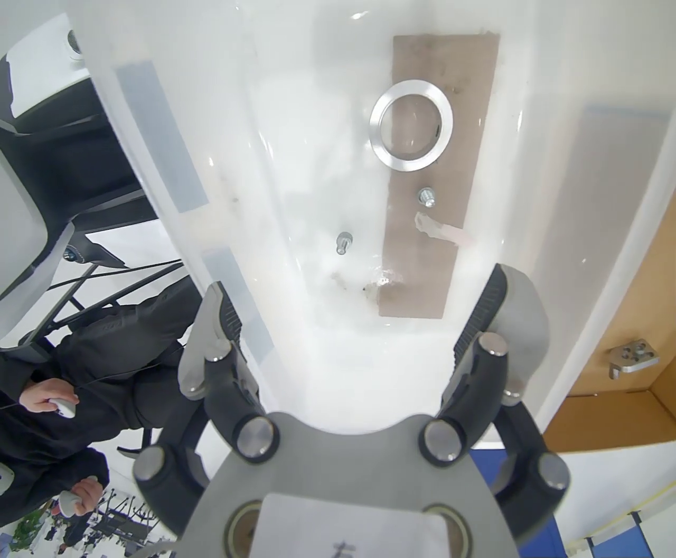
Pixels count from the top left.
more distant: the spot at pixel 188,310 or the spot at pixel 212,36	The spot at pixel 188,310.
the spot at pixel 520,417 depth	7.8 cm.
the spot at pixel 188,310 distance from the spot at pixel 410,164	77.2 cm.
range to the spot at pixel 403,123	16.4 cm.
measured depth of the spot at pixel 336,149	17.6 cm.
